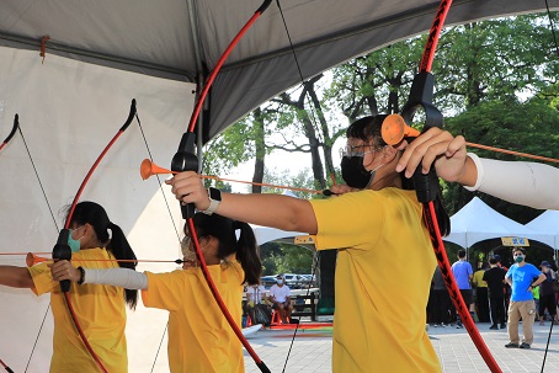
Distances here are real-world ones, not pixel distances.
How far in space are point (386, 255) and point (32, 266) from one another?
5.44 feet

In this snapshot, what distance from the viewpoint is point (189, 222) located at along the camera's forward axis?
7.10 ft

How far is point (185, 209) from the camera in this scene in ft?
5.30

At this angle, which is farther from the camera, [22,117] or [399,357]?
[22,117]

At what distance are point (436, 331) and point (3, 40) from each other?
35.1 feet

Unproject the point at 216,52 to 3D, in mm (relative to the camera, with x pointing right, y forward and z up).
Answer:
(-340, 4009, 713)

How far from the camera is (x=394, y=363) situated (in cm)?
180

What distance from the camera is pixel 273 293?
1438cm

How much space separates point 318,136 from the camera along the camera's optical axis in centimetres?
1895

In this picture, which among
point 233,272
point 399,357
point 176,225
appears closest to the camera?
point 399,357

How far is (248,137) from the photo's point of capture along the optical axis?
1825cm

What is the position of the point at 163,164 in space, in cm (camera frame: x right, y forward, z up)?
(-65, 415, 12)

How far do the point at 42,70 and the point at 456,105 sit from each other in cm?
1814

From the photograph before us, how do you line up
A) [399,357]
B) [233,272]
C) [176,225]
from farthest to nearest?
1. [176,225]
2. [233,272]
3. [399,357]

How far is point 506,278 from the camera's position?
11.2 m

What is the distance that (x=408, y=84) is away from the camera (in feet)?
58.6

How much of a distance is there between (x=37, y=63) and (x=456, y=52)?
16491 mm

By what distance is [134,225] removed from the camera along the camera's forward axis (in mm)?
4033

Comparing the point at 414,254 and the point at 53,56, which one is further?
the point at 53,56

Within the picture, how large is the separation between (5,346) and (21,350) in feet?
0.29

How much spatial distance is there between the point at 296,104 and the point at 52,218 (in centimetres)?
1511

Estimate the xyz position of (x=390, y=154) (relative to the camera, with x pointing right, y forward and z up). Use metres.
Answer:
(0.28, 1.90, 0.08)

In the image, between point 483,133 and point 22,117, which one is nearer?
point 22,117
